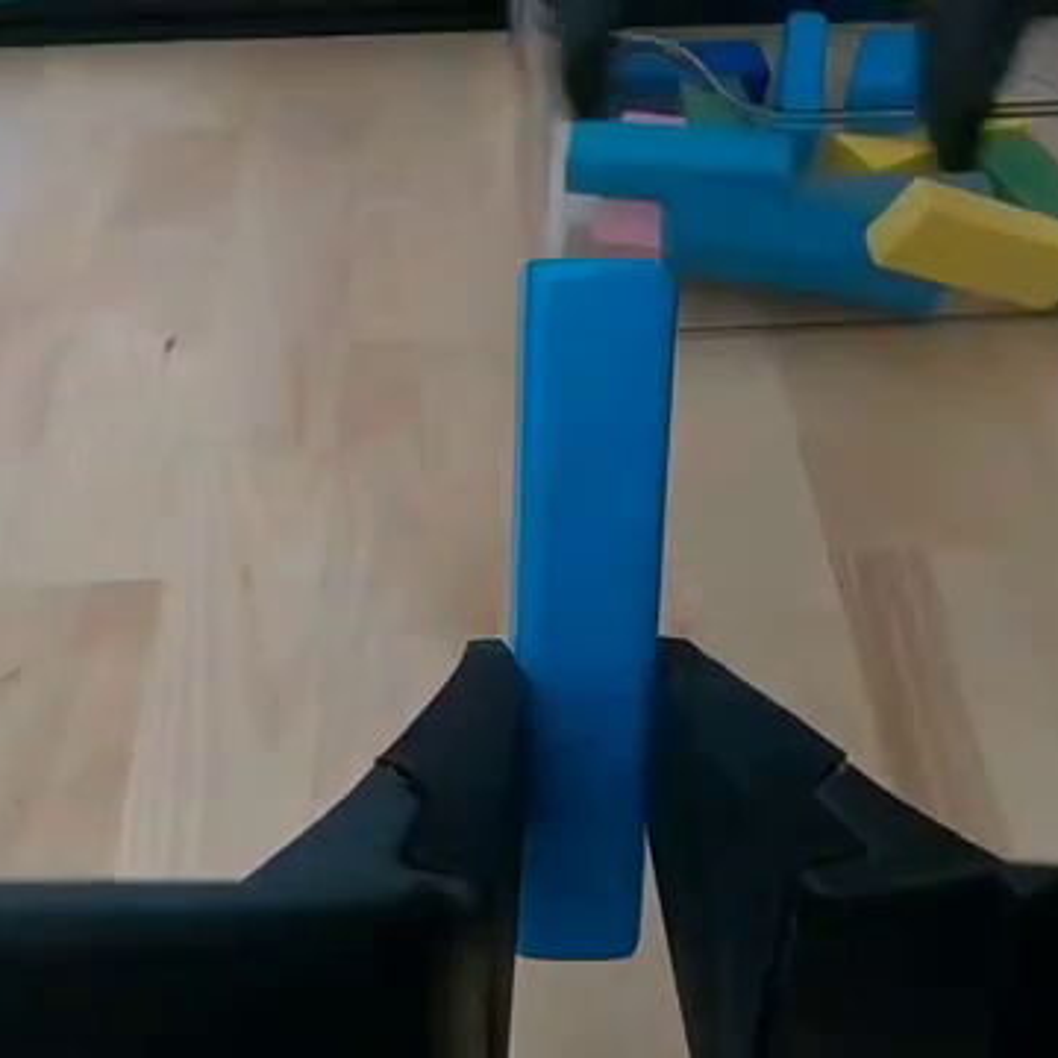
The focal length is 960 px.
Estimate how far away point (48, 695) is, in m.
0.25
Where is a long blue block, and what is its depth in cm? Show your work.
Location: (601, 304)
Endpoints: (571, 956), (601, 263)
Size in pixels = √((601 − 571)² + (956 − 263)²) = 694 px
Real size ≈ 7.4 cm
Distance from the camera = focal length × real size ÷ size in pixels = 960 × 7.4 ÷ 694 = 10.2 cm
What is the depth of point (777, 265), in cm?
30.9
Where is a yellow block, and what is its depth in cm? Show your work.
Location: (947, 236)
Endpoints: (972, 293), (998, 203)
Size in pixels = √((998 − 972)² + (293 − 203)²) = 94 px
Real size ≈ 2.8 cm
Distance from the camera = focal length × real size ÷ size in pixels = 960 × 2.8 ÷ 94 = 28.6 cm
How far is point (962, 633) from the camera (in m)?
0.26
